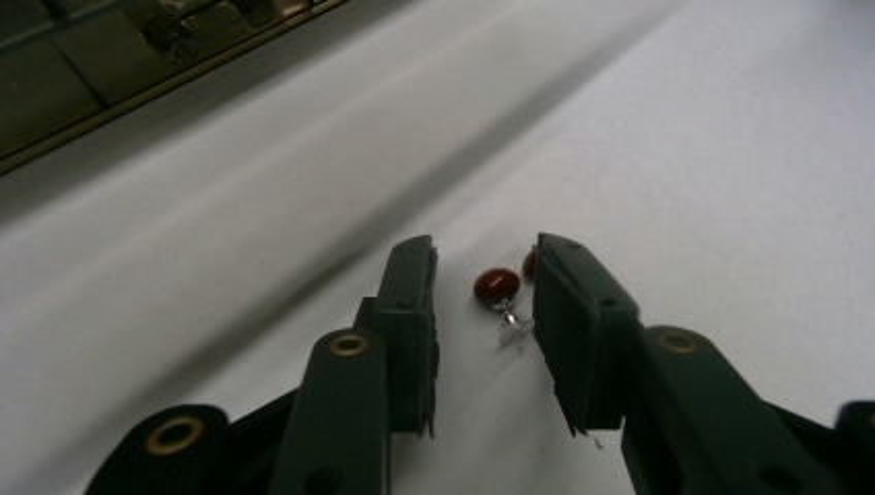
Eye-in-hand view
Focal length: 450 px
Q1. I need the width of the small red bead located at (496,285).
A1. I'd put it at 1.1 centimetres.

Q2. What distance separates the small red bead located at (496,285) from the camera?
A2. Its depth is about 11.3 centimetres.

